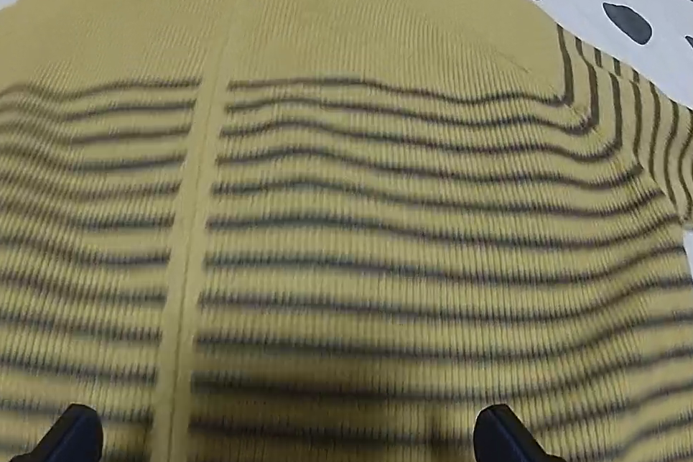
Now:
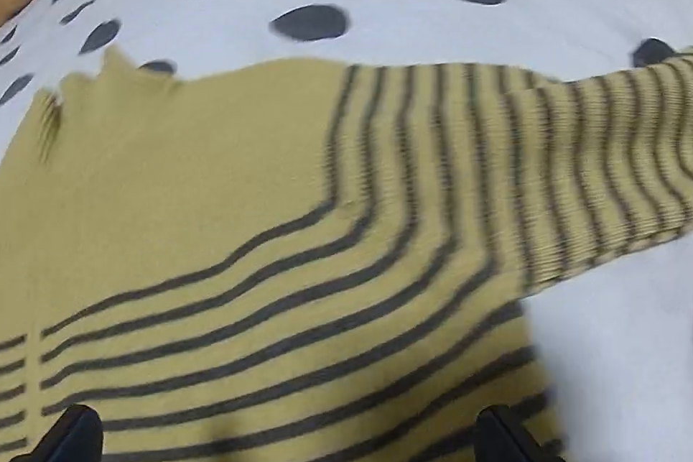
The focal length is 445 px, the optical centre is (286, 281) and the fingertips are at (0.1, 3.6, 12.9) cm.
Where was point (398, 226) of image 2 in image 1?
[610, 138]
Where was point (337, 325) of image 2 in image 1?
[565, 182]
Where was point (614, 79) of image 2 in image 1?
out of view
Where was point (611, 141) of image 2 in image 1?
out of view
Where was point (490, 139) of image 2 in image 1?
[662, 119]
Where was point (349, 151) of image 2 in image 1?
[578, 74]
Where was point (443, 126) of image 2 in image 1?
[638, 95]
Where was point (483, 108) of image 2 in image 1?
[661, 99]
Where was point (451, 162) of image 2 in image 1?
[641, 118]
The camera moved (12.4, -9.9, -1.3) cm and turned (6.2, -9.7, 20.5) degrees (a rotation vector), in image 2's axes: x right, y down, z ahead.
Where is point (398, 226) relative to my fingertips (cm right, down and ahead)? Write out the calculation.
In image 1: (610, 138)
Lens distortion: too large to triangulate
Depth by eye: about 18.4 cm
Right of the camera: about 4.8 cm
Down from the camera: about -2.3 cm
From the fingertips = (right, down, depth) - fingertips = (4.8, -2.3, 18.4) - (0.1, 3.6, 12.9) = (4.7, -5.9, 5.5) cm
Between the fingers? no
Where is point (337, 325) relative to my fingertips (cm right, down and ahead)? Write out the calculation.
In image 1: (565, 182)
Lens distortion: too large to triangulate
Depth by eye: about 17.9 cm
Right of the camera = (x - centre x) * depth / focal length = (337 - 286) * 17.9 / 445 = 2.1 cm
Down from the camera = (y - centre y) * depth / focal length = (325 - 281) * 17.9 / 445 = 1.8 cm
From the fingertips = (right, down, depth) - fingertips = (2.1, 1.8, 17.9) - (0.1, 3.6, 12.9) = (2.0, -1.8, 5.0) cm
Between the fingers? no
